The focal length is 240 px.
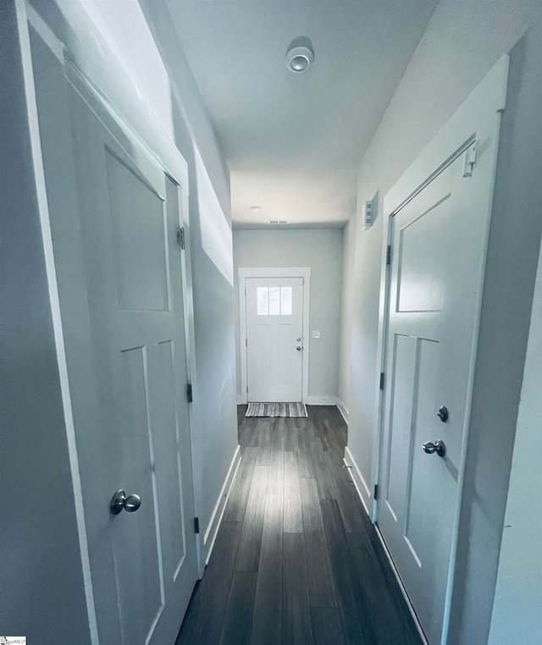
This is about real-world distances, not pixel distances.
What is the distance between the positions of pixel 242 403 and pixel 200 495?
2.49 meters

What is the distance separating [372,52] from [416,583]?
97.4 inches

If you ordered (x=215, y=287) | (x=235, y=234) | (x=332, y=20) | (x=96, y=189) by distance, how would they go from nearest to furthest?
(x=96, y=189), (x=332, y=20), (x=215, y=287), (x=235, y=234)

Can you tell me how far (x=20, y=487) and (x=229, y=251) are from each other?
1849 mm

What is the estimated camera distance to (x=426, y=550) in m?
1.02

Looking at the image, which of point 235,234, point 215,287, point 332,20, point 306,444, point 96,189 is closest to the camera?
point 96,189

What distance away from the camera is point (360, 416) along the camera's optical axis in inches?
75.7

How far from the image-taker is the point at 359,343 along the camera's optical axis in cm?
203

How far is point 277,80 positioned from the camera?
49.0 inches

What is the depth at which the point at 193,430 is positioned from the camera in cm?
117

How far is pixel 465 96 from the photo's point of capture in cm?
83

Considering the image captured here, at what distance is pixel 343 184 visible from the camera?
2.29 m

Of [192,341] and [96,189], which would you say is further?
[192,341]

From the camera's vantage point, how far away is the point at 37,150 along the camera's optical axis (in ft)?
1.39

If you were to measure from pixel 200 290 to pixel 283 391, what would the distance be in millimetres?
2730

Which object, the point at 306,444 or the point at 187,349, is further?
the point at 306,444

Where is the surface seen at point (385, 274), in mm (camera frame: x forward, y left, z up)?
(1438, -693, 289)

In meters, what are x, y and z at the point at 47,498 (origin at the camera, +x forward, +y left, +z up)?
(0.43, 0.40, -0.32)

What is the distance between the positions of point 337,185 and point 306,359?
7.55 ft

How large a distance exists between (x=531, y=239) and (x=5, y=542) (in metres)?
1.19

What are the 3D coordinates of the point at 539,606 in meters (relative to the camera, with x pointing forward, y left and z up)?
(0.66, -0.75, -0.79)

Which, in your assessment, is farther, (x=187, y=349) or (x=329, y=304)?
(x=329, y=304)

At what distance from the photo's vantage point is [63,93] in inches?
18.4
